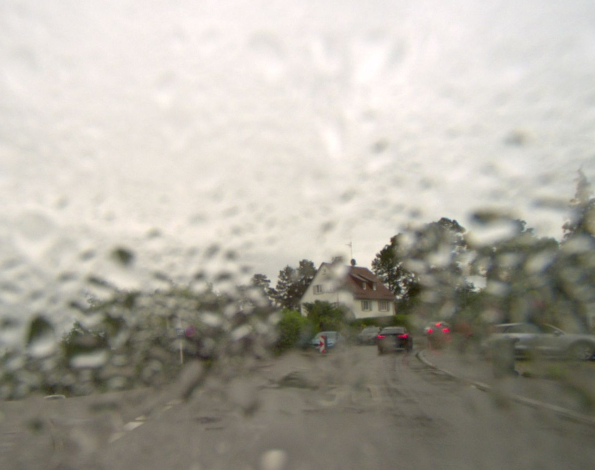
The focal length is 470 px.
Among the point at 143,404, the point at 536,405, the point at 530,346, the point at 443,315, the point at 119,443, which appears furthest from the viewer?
the point at 443,315

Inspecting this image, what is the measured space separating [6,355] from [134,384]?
913 centimetres

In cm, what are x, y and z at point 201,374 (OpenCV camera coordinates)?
(-400, 575, 1871)

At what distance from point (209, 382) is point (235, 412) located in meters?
7.99

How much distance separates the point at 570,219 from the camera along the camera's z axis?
32.1 m

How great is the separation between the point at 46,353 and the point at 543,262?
67.9 meters

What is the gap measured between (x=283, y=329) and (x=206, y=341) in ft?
36.9

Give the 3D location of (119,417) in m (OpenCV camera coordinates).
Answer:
(-3.81, 3.85, 9.12)

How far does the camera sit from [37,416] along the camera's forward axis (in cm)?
947

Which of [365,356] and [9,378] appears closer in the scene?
[9,378]

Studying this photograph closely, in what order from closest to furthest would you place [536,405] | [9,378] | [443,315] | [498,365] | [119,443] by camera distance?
[119,443] < [536,405] < [498,365] < [9,378] < [443,315]

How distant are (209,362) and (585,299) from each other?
20.9m

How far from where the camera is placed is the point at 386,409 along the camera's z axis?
995cm

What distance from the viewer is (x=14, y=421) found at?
8547 mm

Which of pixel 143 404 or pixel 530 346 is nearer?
pixel 143 404

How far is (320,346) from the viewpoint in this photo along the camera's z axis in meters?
28.3

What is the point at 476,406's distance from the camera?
1031cm

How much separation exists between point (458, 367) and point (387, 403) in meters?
9.53

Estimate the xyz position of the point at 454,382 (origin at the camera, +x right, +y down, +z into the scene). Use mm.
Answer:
(4636, 4540, 14944)

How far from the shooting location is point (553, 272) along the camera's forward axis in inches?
1146

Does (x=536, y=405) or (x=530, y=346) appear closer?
(x=536, y=405)

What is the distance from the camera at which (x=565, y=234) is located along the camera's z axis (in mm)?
32298

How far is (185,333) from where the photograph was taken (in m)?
20.4
